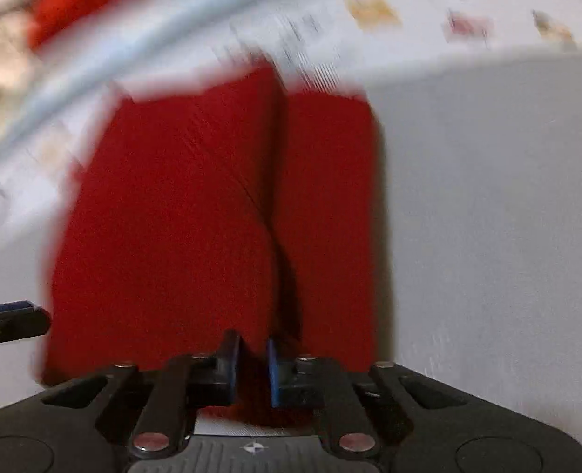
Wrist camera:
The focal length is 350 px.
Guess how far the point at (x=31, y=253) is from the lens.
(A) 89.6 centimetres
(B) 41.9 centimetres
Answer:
B
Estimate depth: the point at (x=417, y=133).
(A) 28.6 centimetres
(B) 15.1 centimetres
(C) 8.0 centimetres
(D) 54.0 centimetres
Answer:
A
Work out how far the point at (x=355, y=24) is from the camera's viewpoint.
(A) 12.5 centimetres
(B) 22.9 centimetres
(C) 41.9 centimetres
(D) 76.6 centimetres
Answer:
C
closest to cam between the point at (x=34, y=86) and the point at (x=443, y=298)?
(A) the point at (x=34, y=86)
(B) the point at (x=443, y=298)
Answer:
B
